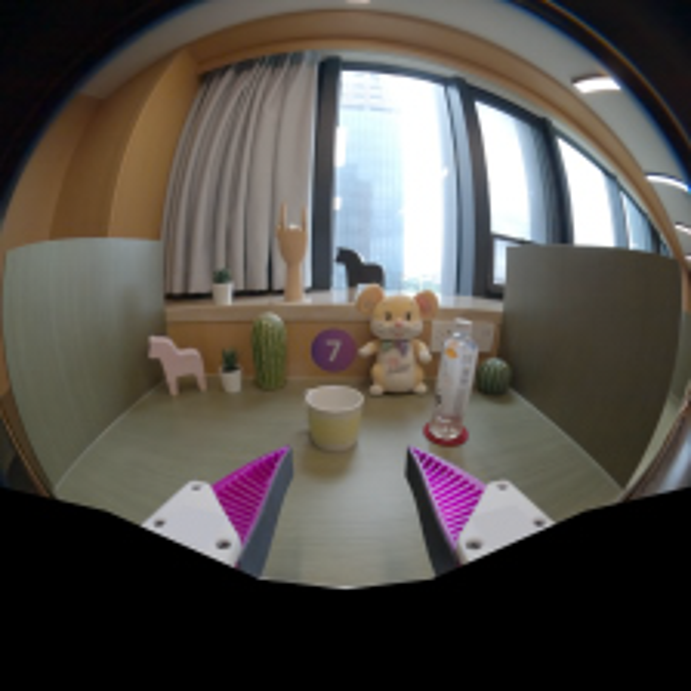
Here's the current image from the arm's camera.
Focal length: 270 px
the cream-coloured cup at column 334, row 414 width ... 0.078 m
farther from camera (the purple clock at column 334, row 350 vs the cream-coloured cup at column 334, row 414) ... the purple clock
